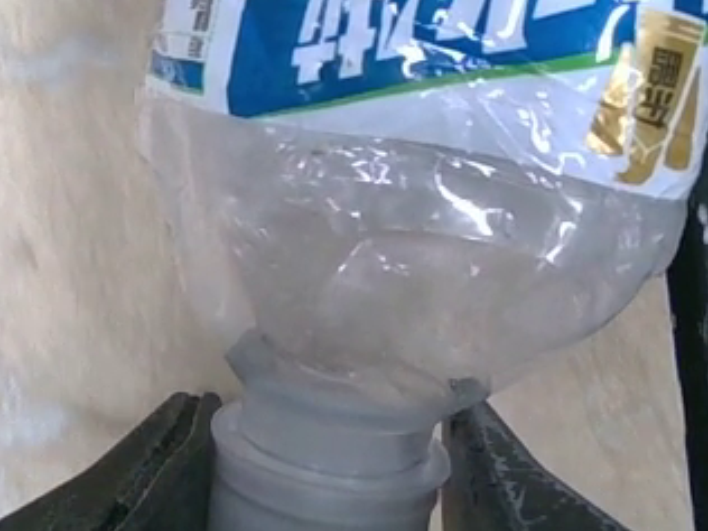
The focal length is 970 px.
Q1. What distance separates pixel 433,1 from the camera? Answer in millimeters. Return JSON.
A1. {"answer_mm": 93}

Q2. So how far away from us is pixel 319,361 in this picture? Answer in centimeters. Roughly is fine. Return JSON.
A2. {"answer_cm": 11}

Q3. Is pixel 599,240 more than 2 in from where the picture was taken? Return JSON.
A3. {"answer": true}

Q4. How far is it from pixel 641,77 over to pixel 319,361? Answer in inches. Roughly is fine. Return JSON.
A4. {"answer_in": 2}

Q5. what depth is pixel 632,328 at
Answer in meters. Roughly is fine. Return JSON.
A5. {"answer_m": 0.18}

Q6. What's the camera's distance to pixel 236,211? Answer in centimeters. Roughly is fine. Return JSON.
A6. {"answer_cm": 10}

